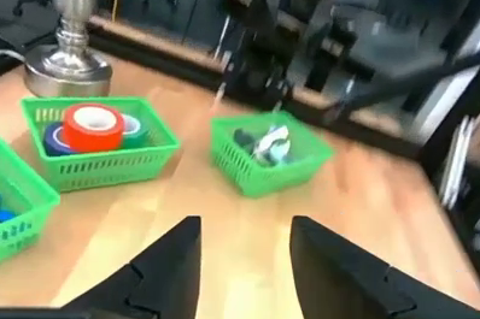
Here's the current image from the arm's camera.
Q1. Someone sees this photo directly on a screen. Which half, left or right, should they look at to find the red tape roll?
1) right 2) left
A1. 2

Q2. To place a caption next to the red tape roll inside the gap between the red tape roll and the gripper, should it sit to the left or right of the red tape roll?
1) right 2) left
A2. 1

